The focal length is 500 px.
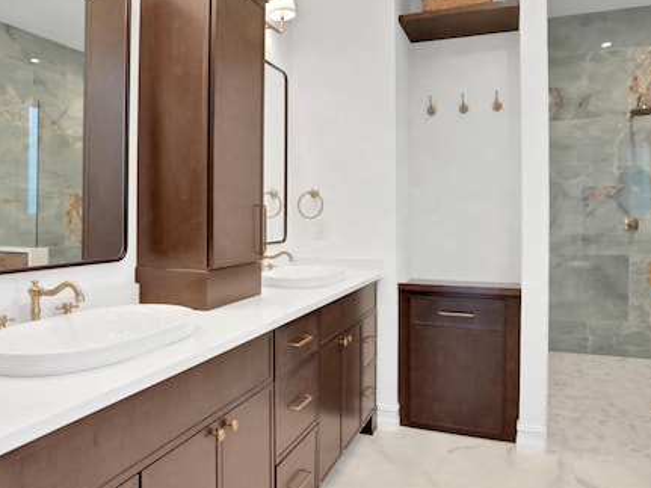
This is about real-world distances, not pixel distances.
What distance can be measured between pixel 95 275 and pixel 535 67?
7.51 ft

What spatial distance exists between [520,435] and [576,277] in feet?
7.34

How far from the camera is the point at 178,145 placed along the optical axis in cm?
176

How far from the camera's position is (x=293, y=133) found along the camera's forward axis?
304 cm

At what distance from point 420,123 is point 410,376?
62.0 inches

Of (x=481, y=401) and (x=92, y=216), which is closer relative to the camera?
(x=92, y=216)

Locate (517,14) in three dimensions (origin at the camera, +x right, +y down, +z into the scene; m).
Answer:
(1.05, -1.26, 2.72)

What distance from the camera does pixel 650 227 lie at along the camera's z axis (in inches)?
167

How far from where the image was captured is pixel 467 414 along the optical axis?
282cm

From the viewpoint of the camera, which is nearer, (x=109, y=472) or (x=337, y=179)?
(x=109, y=472)

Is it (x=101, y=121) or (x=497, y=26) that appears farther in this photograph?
(x=497, y=26)

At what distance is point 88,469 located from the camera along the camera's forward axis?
3.17 feet

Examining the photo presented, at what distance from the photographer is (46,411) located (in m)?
0.85

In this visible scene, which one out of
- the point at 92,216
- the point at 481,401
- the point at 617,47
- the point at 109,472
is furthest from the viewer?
the point at 617,47

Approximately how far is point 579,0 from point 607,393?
3035 millimetres

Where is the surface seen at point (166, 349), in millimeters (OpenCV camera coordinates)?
(-390, 257, 1238)

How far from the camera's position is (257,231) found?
6.79 feet

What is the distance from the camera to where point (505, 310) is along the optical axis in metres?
2.72

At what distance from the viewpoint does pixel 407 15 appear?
2.84 meters

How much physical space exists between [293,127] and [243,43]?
1116 millimetres

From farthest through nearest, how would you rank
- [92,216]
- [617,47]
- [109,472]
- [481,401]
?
[617,47] > [481,401] > [92,216] > [109,472]

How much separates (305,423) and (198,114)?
4.00 feet

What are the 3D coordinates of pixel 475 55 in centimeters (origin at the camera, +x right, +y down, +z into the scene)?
(93, -117, 309)
